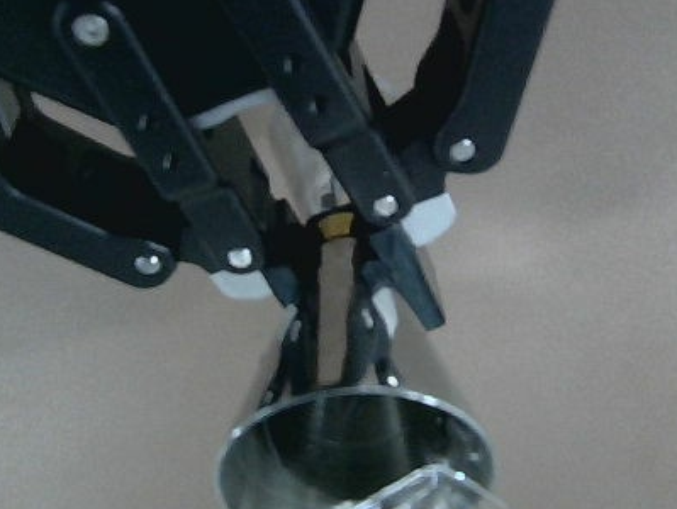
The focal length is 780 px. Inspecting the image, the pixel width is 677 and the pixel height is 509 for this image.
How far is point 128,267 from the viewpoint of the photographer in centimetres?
16.3

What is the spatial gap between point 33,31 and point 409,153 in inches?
2.77

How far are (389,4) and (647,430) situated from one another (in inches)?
7.42

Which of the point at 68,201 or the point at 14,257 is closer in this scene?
the point at 68,201

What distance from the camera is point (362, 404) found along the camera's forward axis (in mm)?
144

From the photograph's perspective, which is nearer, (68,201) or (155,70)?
(155,70)

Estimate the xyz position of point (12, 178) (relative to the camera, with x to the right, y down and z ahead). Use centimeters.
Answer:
(-6.1, -1.4, 14.8)

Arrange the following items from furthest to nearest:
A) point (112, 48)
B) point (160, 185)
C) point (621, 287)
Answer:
point (621, 287), point (160, 185), point (112, 48)

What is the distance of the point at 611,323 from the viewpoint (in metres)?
0.294

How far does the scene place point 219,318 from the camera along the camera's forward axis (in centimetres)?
30.0

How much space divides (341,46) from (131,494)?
245 mm

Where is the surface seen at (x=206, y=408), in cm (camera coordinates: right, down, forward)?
(-5.2, 6.0, 31.1)

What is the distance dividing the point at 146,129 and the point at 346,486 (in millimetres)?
75

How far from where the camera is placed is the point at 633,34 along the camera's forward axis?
267 mm

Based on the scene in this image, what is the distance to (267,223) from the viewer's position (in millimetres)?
168

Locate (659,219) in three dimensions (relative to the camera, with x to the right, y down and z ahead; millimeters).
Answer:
(116, -13, 283)

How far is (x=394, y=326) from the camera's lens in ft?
0.482

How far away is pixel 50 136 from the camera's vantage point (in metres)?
0.163

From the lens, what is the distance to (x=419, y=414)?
0.143 metres

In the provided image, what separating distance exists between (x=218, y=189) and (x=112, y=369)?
180mm

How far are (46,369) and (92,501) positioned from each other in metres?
0.059

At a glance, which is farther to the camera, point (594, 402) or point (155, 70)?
point (594, 402)

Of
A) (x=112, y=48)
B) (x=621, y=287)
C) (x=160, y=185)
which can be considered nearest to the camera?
(x=112, y=48)
